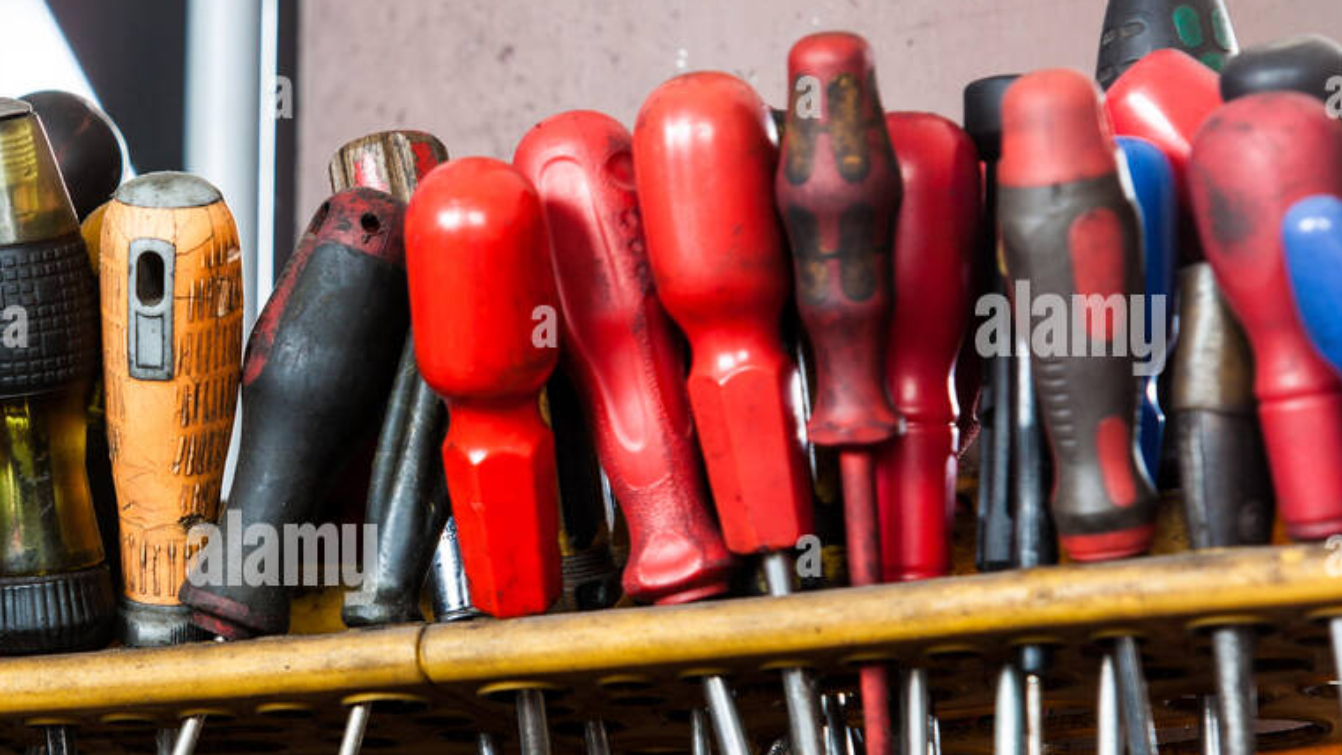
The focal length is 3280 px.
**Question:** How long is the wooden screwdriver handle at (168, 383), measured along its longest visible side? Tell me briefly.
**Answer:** It comes to about 11.2 cm.

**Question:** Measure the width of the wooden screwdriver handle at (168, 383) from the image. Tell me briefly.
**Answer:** 3.2 cm, roughly.

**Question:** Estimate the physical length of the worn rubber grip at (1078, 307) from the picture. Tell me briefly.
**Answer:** Somewhere around 10.4 cm.

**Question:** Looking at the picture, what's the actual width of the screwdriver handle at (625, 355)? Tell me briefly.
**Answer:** Somewhere near 2.6 cm.

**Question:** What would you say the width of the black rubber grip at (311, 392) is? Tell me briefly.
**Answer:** 3.3 cm wide.

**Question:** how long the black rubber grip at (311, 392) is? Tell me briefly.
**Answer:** close to 11.0 cm

